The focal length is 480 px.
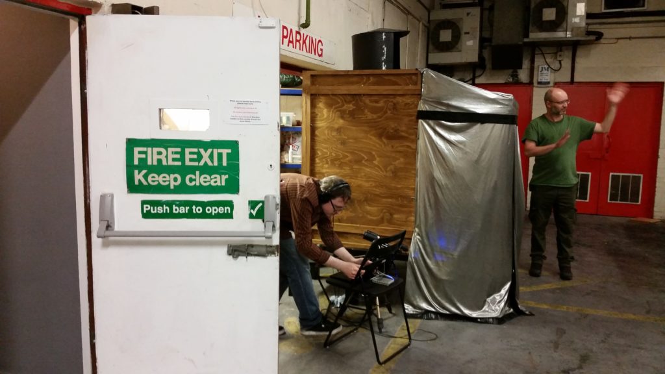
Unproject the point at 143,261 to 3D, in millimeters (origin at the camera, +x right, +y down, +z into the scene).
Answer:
(-802, 315, 2021)

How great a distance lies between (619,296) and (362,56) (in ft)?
9.74

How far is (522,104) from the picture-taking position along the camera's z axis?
795 centimetres

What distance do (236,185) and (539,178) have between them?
124 inches

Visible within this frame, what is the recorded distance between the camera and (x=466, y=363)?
9.33ft

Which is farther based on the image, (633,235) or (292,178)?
(633,235)

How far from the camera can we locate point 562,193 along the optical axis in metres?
4.17

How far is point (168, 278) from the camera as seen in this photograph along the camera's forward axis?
2.04 meters

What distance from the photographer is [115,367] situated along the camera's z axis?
6.82 ft

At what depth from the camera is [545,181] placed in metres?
4.18

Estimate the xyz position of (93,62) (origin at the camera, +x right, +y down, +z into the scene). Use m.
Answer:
(-0.97, -0.50, 1.93)

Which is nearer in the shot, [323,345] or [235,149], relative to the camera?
[235,149]

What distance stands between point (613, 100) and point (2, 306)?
4.40 m

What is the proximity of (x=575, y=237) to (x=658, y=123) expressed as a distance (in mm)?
2688

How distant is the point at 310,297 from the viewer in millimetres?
3121

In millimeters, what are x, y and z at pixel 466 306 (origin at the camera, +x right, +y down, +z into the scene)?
(966, 863, 3436)

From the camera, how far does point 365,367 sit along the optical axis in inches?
110

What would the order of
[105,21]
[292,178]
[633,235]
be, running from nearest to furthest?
1. [105,21]
2. [292,178]
3. [633,235]

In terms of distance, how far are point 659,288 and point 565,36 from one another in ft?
14.9

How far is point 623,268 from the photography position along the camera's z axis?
487 centimetres

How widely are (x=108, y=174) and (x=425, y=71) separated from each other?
2234 mm

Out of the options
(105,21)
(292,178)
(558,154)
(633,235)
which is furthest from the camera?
(633,235)

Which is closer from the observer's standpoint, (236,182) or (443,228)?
(236,182)
